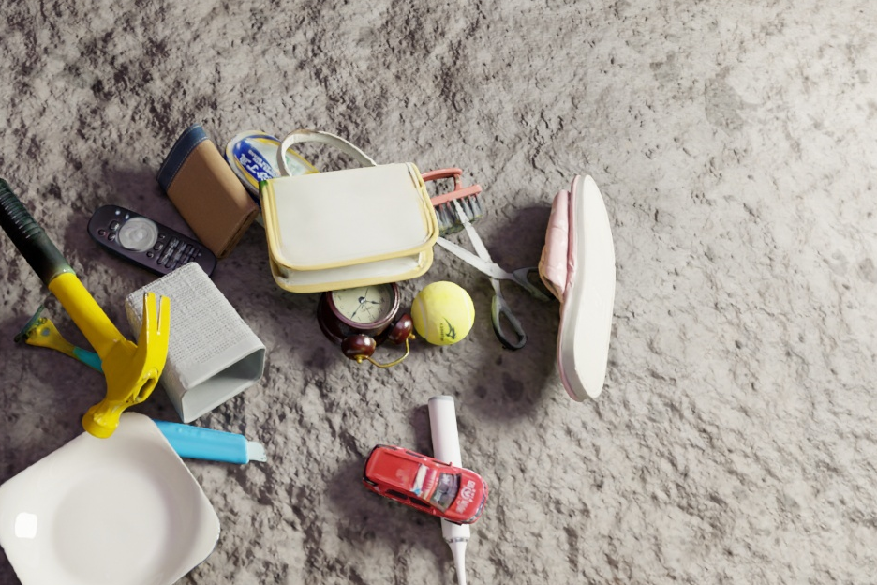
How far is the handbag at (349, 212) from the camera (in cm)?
86.3
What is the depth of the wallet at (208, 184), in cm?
87.9
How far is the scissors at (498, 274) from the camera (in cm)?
91.7
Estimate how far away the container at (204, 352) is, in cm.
81.3
